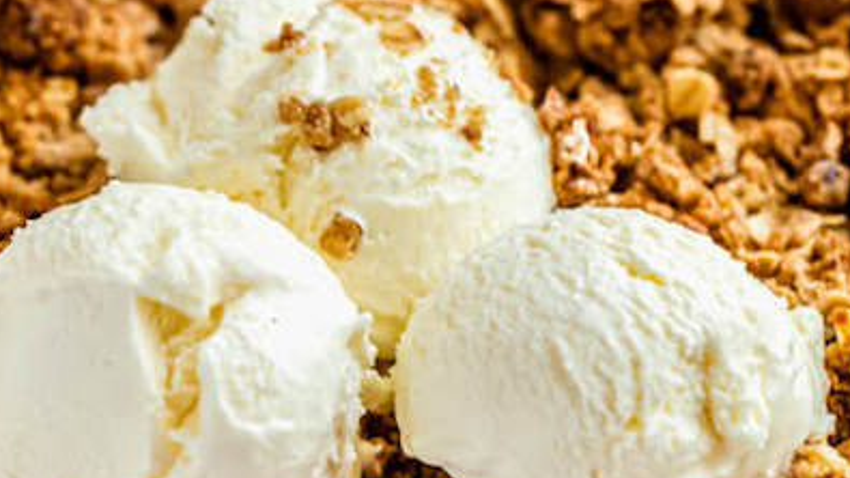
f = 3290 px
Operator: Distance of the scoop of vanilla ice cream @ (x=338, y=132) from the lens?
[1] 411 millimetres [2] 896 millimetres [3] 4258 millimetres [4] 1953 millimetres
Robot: 1
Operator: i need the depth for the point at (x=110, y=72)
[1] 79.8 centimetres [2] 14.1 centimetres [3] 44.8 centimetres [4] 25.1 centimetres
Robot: 3
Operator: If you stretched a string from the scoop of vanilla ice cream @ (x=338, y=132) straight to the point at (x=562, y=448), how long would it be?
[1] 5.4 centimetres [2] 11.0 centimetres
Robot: 1
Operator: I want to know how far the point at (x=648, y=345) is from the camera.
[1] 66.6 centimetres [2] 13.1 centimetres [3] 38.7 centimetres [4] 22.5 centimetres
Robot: 3
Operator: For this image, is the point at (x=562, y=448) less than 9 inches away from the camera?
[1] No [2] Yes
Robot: 1
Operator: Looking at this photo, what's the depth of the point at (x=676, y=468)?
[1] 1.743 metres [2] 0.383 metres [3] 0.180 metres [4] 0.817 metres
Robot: 2
